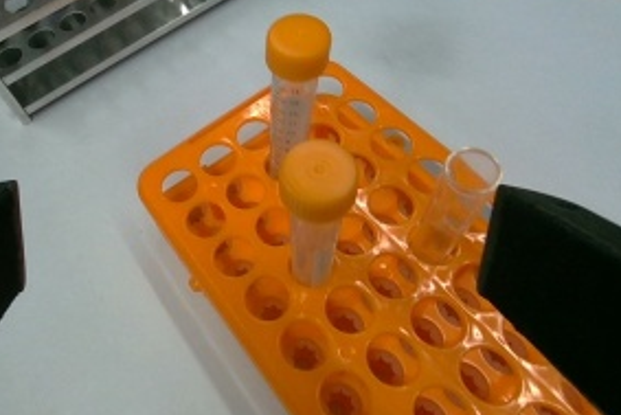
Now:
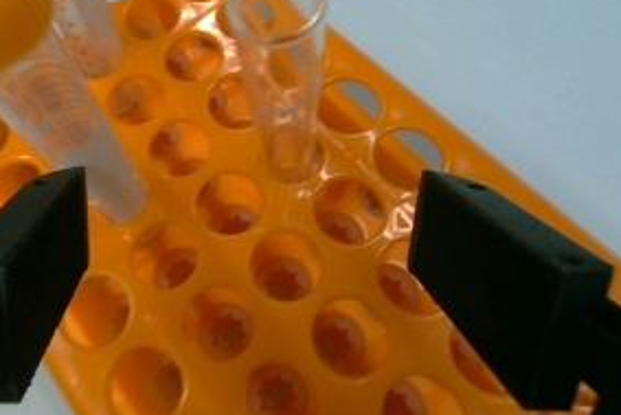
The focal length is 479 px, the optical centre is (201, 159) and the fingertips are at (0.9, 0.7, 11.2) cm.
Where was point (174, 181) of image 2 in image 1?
[349, 259]
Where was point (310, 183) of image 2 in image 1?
[448, 267]
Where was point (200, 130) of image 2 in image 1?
[361, 223]
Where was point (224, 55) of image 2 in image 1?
[376, 172]
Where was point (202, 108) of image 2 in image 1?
[363, 208]
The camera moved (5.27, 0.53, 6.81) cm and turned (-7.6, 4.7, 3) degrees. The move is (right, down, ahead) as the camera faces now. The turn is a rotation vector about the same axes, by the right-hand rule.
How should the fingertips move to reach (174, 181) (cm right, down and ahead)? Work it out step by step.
Match in image 1: (349, 259)
Lens distortion: small
Without the rotation = (349, 259) rotated by (7.6, -4.7, -3) degrees = (308, 186)
Shift in x = 308 - 174 = 134 px
Pixels from centre = 308 - 201 = 107 px
Depth = (focal length × move right - pixels from centre × move ahead) / shift = (479 × 5.27 - 107 × 6.81) / 134 = (2524.33 - 728.67) / 134 = 1795.66 / 134 = 13.4 cm
Right of the camera = (x - centre x) × depth / focal length = (174 - 201) × 13.4 / 479 = -0.8 cm
Down from the camera = (y - centre y) × depth / focal length = (181 - 159) × 13.4 / 479 = 0.6 cm
From the fingertips = (right, down, depth) - fingertips = (-0.8, 0.6, 13.4) - (0.9, 0.7, 11.2) = (-1.7, -0.1, 2.2) cm
Between the fingers? no
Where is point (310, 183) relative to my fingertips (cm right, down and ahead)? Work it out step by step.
Match in image 1: (448, 267)
Lens distortion: small
Without the rotation = (448, 267) rotated by (7.6, -4.7, -3) degrees = (399, 188)
Shift in x = 399 - 310 = 89 px
Pixels from centre = 399 - 201 = 198 px
Depth = (focal length × move right - pixels from centre × move ahead) / shift = (479 × 5.27 - 198 × 6.81) / 89 = (2524.33 - 1348.38) / 89 = 1175.95 / 89 = 13.2 cm
Right of the camera = (x - centre x) × depth / focal length = (310 - 201) × 13.2 / 479 = 3.0 cm
Down from the camera = (y - centre y) × depth / focal length = (183 - 159) × 13.2 / 479 = 0.7 cm
From the fingertips = (right, down, depth) - fingertips = (3.0, 0.7, 13.2) - (0.9, 0.7, 11.2) = (2.1, 0.0, 2.0) cm
Between the fingers? no
